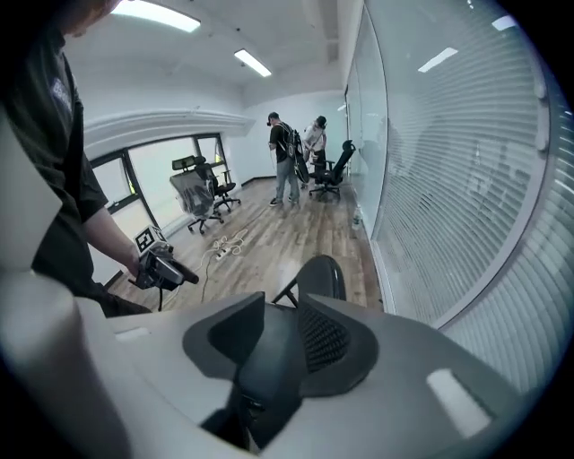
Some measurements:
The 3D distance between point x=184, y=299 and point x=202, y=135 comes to 14.8 ft.
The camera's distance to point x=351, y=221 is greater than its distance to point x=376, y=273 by 2.5 ft.
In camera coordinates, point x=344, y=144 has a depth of 6.4 ft.
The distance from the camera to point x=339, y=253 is 4.4 ft.
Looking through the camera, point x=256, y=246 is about 5.4 ft away.
